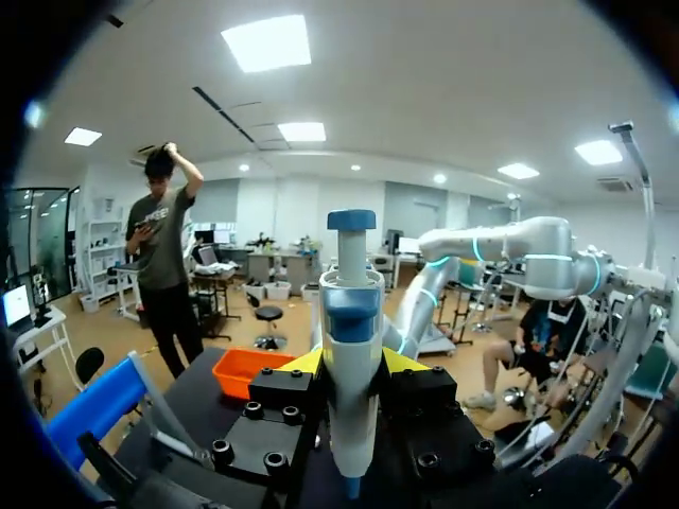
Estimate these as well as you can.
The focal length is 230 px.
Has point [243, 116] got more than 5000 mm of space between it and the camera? No.
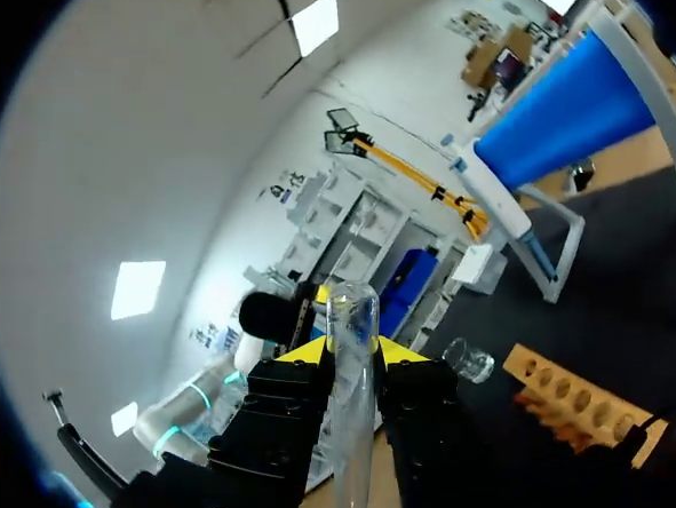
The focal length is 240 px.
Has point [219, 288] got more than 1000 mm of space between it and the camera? Yes.
